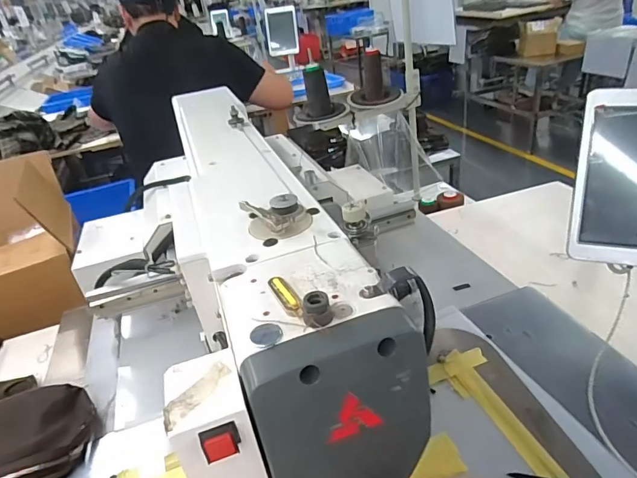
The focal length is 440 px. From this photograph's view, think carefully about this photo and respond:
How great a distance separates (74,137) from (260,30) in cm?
130.4

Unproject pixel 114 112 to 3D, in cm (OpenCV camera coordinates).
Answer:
(-65.4, -40.3, 141.3)

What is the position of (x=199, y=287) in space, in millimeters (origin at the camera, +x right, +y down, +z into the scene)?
(-100, 41, 372)

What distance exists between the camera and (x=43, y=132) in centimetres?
161.2

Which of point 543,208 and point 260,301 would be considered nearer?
point 260,301

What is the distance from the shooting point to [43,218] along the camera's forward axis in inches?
30.04

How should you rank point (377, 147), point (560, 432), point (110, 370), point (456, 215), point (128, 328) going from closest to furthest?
point (560, 432)
point (110, 370)
point (128, 328)
point (456, 215)
point (377, 147)

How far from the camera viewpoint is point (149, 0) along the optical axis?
4.498 feet

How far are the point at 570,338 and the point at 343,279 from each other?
401mm

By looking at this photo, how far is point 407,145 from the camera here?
3.623 ft

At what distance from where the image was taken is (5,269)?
0.751 meters

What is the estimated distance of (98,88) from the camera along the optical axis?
1.430 metres

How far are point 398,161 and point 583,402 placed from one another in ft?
2.418

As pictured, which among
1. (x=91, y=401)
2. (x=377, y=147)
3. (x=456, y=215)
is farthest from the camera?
(x=377, y=147)

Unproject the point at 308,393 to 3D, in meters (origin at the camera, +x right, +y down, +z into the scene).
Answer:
(-0.006, 0.088, 0.252)

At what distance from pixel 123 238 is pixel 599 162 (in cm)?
76.7

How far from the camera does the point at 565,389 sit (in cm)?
50.0

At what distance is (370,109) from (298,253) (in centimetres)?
74.9

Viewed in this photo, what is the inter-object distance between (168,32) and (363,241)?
129.8 cm

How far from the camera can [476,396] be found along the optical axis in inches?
19.99

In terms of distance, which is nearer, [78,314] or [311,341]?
[311,341]

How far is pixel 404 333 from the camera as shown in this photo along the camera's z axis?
0.263 metres
